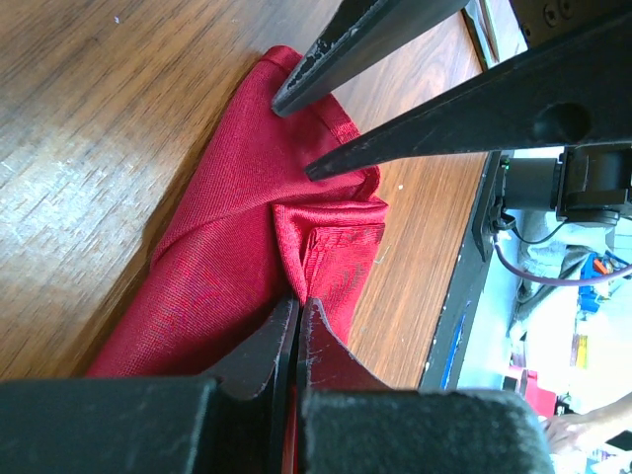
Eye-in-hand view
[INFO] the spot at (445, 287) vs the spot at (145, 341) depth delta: 10.5 inches.
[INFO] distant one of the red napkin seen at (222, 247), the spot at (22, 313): The red napkin seen at (222, 247).
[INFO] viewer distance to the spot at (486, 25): 14.6 inches.
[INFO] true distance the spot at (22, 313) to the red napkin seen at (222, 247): 2.0 inches.
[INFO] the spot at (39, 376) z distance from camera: 3.3 inches.
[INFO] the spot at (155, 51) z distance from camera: 3.9 inches.
